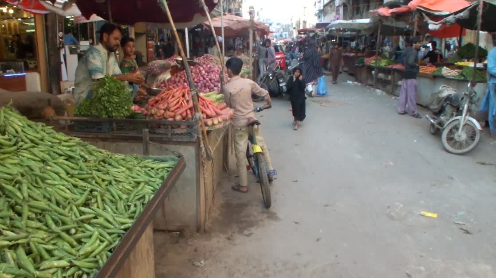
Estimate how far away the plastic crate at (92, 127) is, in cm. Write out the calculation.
Edges: (73, 126), (112, 127)
Real span ≈ 40.6 cm
Span in pixels = √((112 − 73)² + (127 − 126)²) = 39 px
Focal length ≈ 380 px
Depth = focal length × real span ÷ span in pixels = 380 × 40.6 ÷ 39 = 395.6 cm
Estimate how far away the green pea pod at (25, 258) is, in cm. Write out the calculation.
Edges: (17, 247), (33, 274)
Real span ≈ 13.8 cm
Span in pixels = √((33 − 17)² + (274 − 247)²) = 31 px
Depth = focal length × real span ÷ span in pixels = 380 × 13.8 ÷ 31 = 169.2 cm
